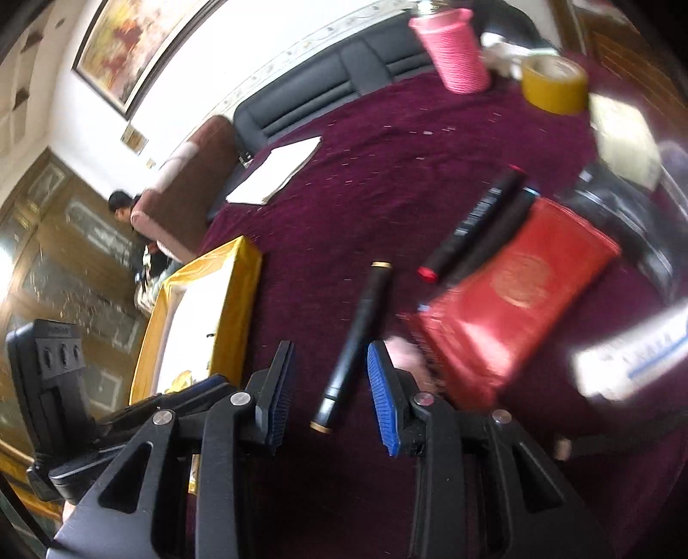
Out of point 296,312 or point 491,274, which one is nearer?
point 491,274

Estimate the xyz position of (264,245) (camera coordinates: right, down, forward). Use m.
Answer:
(-0.094, -0.057, 0.370)

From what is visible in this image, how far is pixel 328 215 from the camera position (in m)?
0.32

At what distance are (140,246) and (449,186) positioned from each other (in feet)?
11.37

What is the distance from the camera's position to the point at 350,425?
0.17 metres

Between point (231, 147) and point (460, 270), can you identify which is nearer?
point (460, 270)

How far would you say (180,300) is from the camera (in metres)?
0.42

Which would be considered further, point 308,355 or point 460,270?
point 308,355

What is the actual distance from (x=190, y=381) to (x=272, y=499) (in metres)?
0.20

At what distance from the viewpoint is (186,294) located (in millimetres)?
424

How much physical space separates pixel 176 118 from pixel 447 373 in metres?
2.29

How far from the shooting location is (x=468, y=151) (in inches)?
9.45

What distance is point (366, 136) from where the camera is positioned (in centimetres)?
37.0

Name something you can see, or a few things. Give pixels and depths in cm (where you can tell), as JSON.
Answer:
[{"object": "person", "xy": [125, 206]}, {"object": "red pouch", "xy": [516, 301], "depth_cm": 13.1}, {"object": "red-capped black marker", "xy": [472, 224], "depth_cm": 18.4}]

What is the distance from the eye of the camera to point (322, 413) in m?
0.18

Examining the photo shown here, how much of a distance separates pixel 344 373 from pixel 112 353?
3.23 meters

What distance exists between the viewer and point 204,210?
1.36 m

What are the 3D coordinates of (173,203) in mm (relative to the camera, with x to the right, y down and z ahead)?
(-836, -434, 1183)
